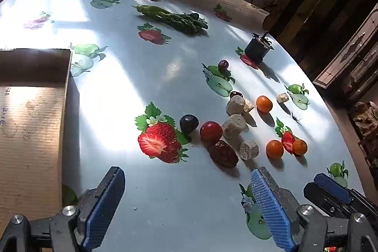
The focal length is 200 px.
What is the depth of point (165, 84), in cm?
32.4
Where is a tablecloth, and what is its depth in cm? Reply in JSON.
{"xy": [124, 78], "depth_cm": 29.8}
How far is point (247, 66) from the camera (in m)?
0.488
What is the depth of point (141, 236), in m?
0.176
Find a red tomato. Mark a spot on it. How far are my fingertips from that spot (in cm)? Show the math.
Where the fingertips would meet: at (188, 167), depth ≈ 13.1 cm
Red tomato: at (210, 131), depth ≈ 27.1 cm
Ahead = object depth - fingertip depth = 27.1 - 13.1 = 14.0 cm
Right of the fingertips ≈ 3.1 cm
Down from the fingertips ≈ -1.3 cm
Total distance = sqrt(ahead^2 + right^2 + down^2) = sqrt(14.0^2 + 3.1^2 + (-1.3)^2) = 14.4 cm
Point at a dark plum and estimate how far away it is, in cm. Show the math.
Location: (188, 123)
Edge pixels: (180, 131), (195, 116)
Span in pixels = sqrt((195 - 180)^2 + (131 - 116)^2) = 21 px
Real span ≈ 2.8 cm
Depth = focal length * real span / span in pixels = 200 * 2.8 / 21 = 26.7 cm
